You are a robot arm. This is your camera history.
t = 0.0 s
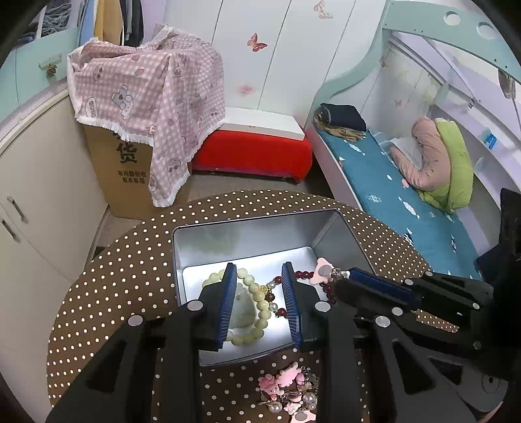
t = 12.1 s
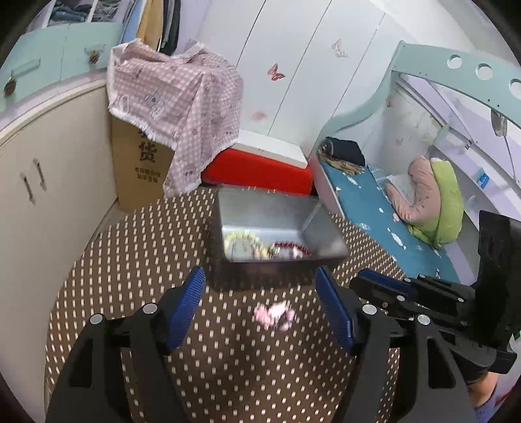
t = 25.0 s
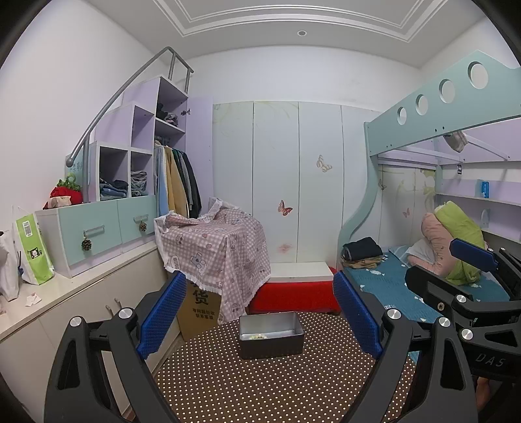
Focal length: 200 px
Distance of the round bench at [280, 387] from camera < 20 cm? No.
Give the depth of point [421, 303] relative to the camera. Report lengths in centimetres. Approximately 83.6 cm.
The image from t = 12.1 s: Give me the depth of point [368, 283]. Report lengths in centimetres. Approximately 14.1 cm.
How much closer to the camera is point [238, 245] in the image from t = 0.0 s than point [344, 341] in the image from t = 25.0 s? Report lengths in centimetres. 23.4 cm.
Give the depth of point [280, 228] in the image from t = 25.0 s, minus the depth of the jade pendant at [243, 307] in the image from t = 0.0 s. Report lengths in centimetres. 161.2 cm.
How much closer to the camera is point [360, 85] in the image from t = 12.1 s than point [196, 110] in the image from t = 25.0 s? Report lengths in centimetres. 43.5 cm.
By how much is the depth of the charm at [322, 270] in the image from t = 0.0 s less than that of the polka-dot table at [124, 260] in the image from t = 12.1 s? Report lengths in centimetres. 4.2 cm.
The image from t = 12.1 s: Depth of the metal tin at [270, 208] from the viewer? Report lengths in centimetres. Approximately 25.9 cm.
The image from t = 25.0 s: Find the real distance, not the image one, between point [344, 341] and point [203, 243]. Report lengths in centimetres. Approximately 83.3 cm.
